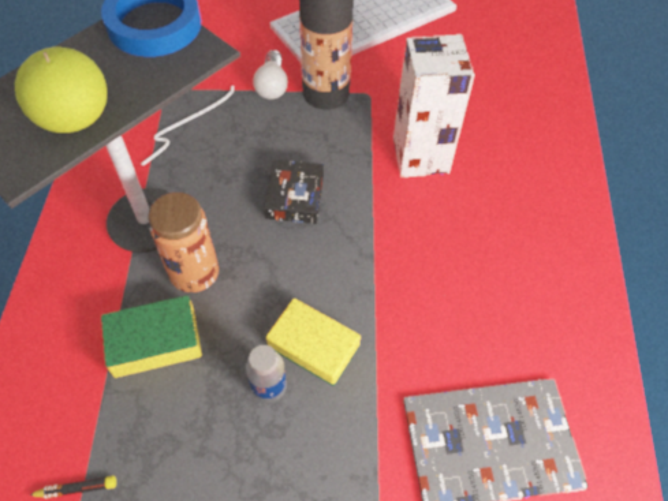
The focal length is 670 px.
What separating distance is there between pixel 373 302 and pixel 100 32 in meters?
0.462

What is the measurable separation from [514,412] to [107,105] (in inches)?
22.50

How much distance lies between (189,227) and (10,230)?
1240mm

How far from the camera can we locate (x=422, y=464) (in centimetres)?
76.1

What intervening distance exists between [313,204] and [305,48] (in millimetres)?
232

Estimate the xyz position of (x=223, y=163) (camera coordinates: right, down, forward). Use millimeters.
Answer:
(-164, -130, 993)

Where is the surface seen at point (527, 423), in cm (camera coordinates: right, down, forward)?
(22.7, 20.2, 78.6)

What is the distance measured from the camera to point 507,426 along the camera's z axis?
2.573 feet

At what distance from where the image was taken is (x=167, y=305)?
0.830 m

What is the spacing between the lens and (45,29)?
219.4 centimetres

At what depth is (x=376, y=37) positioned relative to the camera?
111.8cm

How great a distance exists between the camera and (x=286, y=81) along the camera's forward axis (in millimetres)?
1036

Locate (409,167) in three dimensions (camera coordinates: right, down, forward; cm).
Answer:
(10.9, -12.0, 96.5)

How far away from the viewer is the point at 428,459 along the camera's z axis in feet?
2.508

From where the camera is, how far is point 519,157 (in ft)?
3.299

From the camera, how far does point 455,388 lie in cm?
81.9
